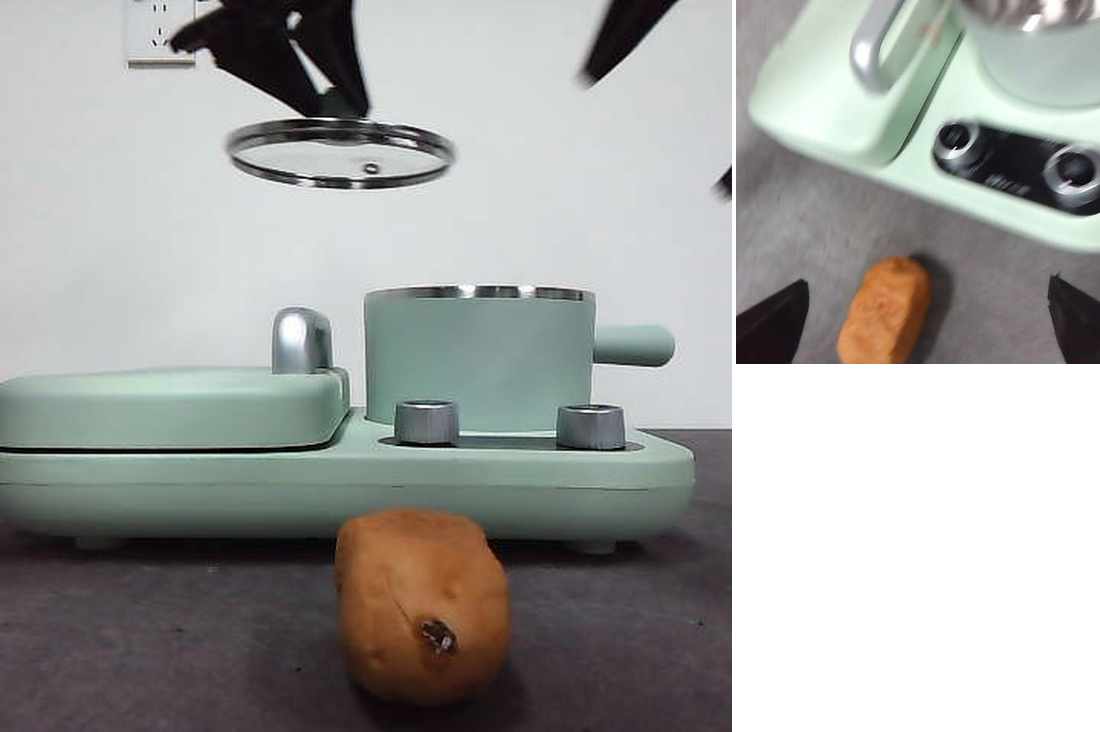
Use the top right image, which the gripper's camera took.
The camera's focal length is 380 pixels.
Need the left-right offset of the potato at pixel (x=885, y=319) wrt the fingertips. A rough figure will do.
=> 3 cm to the left.
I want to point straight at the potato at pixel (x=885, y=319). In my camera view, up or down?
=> Down.
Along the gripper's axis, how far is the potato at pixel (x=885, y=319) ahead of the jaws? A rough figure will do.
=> 12 cm.
